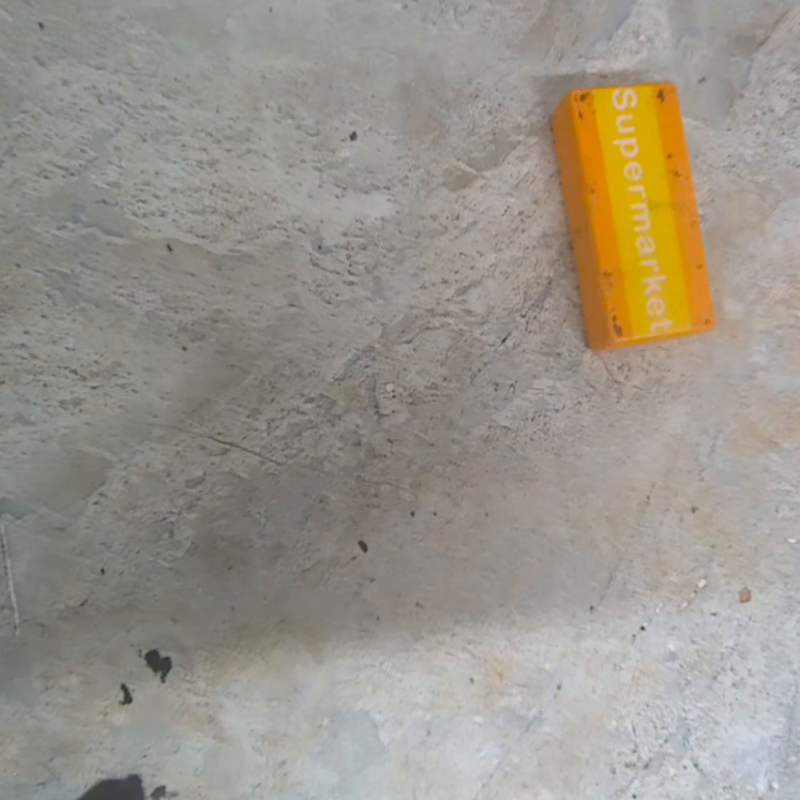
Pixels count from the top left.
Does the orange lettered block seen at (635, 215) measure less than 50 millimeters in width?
yes

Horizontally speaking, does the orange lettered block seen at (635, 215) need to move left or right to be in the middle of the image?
left

